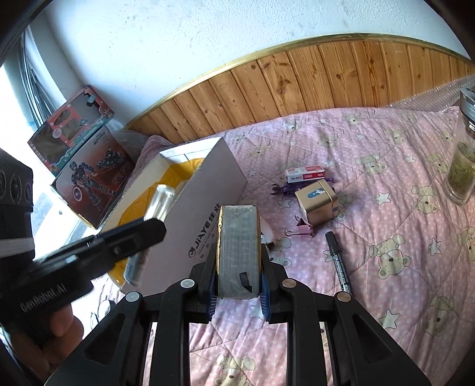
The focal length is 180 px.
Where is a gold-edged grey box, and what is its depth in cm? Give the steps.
Position in the image: (239, 237)
Endpoints: (216, 252), (260, 252)
Size in the image = 260 - 216 = 44 px
Physical size: about 2.4 cm
Distance from the camera = focal length * physical size / size in the image = 180 * 2.4 / 44 = 9.8 cm
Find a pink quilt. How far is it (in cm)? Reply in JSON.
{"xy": [386, 223], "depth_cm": 20.0}
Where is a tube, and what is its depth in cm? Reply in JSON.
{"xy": [160, 202], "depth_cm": 12.8}
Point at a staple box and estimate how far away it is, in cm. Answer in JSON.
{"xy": [304, 174], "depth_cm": 30.0}
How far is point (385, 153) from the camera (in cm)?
27.1
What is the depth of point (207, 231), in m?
0.30
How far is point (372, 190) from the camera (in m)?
0.25
